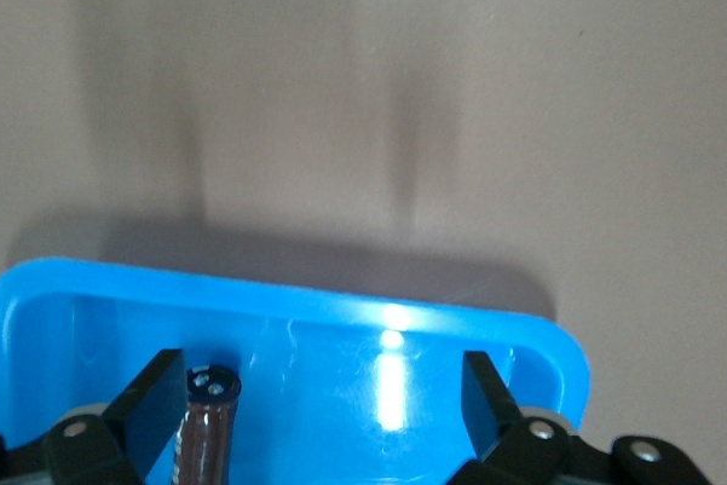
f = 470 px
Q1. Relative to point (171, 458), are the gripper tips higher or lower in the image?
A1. higher

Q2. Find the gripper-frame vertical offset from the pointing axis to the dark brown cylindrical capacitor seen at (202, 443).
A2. down by 2.0 inches

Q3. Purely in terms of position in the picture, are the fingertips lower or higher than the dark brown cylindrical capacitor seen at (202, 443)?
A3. higher

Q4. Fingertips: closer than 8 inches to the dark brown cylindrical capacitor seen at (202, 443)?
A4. yep

